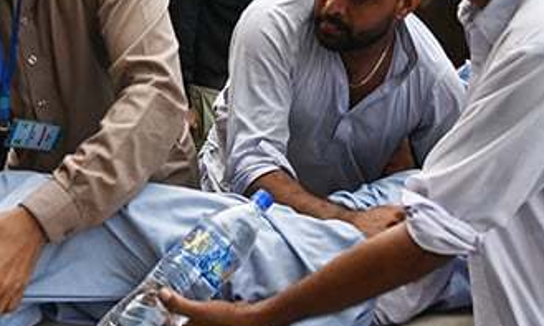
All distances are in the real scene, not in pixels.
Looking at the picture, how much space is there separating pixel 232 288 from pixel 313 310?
0.20 meters

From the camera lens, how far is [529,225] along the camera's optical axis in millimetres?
1976

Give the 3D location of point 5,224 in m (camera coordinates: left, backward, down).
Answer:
(0.50, -1.96, 0.12)

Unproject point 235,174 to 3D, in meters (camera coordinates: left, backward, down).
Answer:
(0.09, -2.63, 0.03)

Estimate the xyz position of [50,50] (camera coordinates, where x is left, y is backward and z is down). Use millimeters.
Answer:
(494, -2330, -251)

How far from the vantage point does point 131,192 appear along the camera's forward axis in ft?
6.92

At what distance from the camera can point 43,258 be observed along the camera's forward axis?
2.12 metres

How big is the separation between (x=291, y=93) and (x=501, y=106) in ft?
3.14

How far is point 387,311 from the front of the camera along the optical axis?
2361 millimetres

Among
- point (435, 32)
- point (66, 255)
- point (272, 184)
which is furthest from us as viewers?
point (435, 32)

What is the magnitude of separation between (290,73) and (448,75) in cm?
43

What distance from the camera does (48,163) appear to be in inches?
97.3

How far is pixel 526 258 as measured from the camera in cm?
200

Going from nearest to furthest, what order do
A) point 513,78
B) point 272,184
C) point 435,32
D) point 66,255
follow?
point 513,78 < point 66,255 < point 272,184 < point 435,32

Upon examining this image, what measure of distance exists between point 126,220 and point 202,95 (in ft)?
9.35

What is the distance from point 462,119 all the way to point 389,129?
881 millimetres

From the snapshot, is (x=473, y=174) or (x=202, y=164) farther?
(x=202, y=164)

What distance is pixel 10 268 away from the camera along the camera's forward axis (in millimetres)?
1964

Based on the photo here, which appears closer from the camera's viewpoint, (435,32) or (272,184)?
(272,184)

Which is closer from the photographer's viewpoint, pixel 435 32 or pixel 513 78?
pixel 513 78

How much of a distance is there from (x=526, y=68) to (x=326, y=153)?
3.36ft

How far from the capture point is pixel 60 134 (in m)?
2.41

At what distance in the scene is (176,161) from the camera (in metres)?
2.53
